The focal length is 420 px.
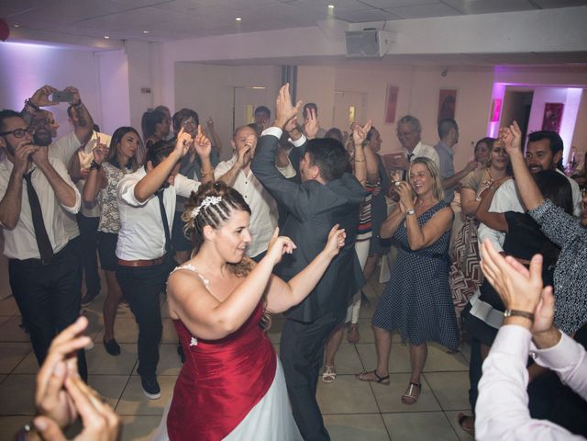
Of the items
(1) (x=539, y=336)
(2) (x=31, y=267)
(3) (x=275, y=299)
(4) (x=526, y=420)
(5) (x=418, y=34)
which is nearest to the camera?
(4) (x=526, y=420)

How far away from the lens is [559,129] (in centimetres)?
1112

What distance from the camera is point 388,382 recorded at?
314 centimetres

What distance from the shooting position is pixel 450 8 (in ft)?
12.6

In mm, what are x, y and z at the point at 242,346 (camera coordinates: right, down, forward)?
(-206, 509, 1694)

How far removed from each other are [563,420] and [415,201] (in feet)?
5.65

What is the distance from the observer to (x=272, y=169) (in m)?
2.36

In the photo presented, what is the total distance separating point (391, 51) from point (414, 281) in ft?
9.84

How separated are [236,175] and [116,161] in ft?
3.54

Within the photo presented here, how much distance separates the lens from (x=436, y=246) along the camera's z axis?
8.81 ft

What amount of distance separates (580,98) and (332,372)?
430 inches

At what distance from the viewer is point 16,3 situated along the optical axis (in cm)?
438

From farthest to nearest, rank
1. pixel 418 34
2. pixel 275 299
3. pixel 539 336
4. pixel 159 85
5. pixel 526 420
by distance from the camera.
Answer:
pixel 159 85, pixel 418 34, pixel 275 299, pixel 539 336, pixel 526 420

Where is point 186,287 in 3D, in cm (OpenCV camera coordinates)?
(-41, 25, 159)

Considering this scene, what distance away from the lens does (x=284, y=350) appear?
2445 millimetres

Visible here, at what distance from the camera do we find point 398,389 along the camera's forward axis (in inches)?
122

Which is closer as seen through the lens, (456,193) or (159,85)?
(456,193)

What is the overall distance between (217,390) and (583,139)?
1192cm

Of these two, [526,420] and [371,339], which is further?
[371,339]

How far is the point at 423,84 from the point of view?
10602 mm

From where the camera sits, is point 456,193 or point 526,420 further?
point 456,193

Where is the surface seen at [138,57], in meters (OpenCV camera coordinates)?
(-2.76, -2.89, 7.46)

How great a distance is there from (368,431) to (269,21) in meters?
4.46
